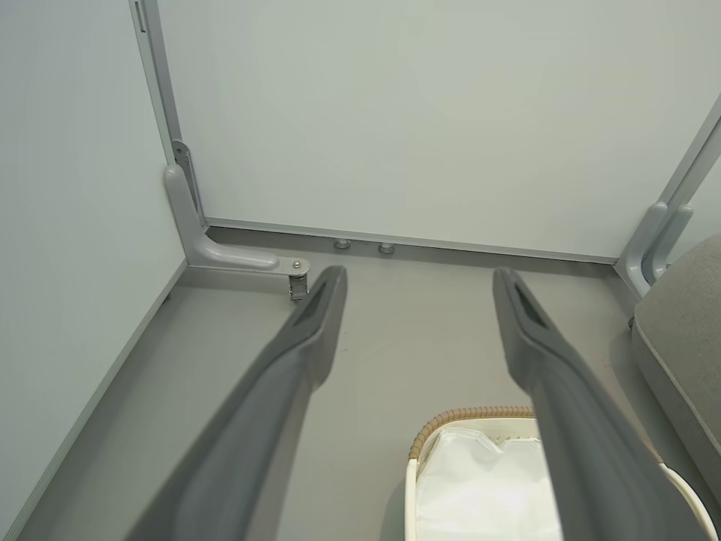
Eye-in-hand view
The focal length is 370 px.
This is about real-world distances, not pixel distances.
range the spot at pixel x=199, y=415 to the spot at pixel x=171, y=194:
0.332 m
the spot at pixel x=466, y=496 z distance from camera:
0.422 m
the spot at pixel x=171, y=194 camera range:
0.589 m
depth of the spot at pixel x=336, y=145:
0.666 m
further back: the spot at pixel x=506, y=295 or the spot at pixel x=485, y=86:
The spot at pixel x=485, y=86
